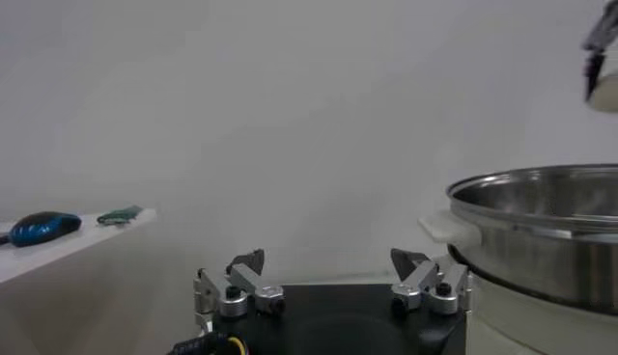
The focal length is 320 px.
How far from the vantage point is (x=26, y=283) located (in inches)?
28.12

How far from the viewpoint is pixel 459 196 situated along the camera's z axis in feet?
1.329

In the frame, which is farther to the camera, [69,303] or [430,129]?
[69,303]

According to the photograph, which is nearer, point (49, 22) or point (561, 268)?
point (561, 268)

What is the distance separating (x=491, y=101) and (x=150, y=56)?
0.677 meters

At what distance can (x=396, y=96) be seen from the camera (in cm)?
62.0

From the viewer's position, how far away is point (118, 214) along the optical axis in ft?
1.750

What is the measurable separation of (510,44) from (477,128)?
0.164 meters

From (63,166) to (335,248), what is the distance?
610 millimetres

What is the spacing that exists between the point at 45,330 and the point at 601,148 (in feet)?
4.096

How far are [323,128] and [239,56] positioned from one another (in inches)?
8.53

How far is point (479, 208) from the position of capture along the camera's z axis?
30.6 cm

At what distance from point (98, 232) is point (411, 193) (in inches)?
21.88

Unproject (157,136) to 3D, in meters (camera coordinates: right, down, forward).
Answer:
(-0.320, -0.091, 0.655)

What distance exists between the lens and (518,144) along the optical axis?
0.615 meters

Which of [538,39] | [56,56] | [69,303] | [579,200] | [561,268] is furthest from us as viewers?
[69,303]

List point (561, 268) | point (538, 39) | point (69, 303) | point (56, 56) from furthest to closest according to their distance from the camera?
point (69, 303) > point (56, 56) > point (538, 39) > point (561, 268)

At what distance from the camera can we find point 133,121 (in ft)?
2.140

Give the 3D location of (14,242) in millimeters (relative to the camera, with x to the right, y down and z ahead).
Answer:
(-398, 83, 421)

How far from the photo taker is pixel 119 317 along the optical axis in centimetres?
71.8

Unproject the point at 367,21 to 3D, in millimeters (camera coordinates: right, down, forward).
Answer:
(106, -303, 602)

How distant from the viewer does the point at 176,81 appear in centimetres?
63.6

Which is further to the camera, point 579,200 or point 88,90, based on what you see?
point 88,90
